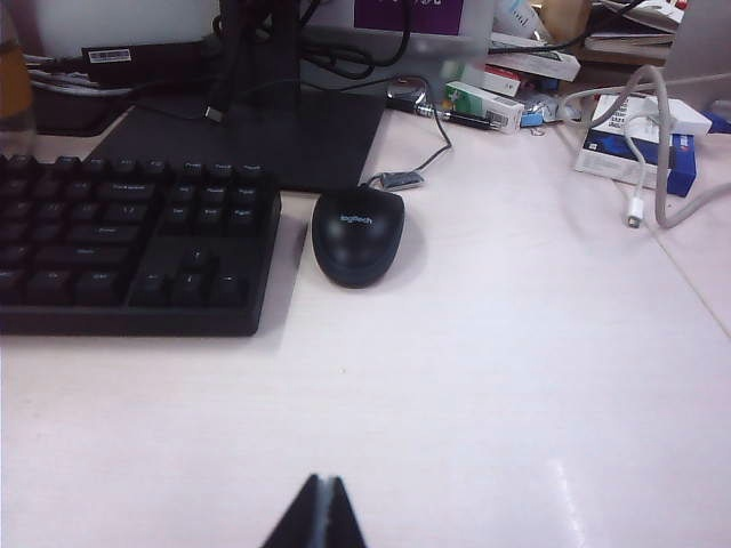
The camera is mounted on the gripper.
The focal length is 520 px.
| camera depth of the mouse seen at <356, 234> | 32 centimeters |
